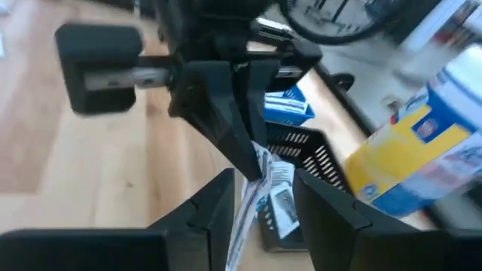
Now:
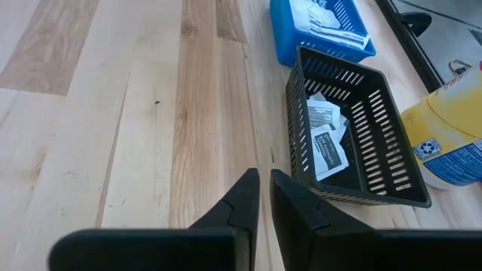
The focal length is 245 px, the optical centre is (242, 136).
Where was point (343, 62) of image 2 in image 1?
[291, 128]
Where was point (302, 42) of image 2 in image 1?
hidden
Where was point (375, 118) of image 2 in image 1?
[323, 170]
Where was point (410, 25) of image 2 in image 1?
[340, 82]
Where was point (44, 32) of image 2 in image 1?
[14, 133]
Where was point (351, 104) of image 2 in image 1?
[302, 159]
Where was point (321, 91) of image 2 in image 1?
[276, 152]
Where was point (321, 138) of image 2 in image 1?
[282, 195]
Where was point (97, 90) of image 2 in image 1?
[70, 182]
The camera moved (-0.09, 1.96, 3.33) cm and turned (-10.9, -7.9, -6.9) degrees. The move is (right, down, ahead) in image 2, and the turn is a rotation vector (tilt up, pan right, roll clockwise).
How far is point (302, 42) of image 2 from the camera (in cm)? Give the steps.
In image 1: hidden, so can't triangulate
Depth by eye ≈ 26.9 cm
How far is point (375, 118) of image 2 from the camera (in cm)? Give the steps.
In image 1: (323, 170)
Lens distortion: small
Corrected for the turn = (323, 170) rotated by (10.9, 7.9, 6.9) degrees = (359, 136)
Shift in y = 136 - 118 = 18 px
Pixels from centre = 136 - 136 = 0 px
Depth = (focal length × move down - pixels from centre × move ahead) / shift = (245 × 1.96 - 0 × 3.33) / 18 = (480.2 - 0) / 18 = 480.2 / 18 = 26.7 cm
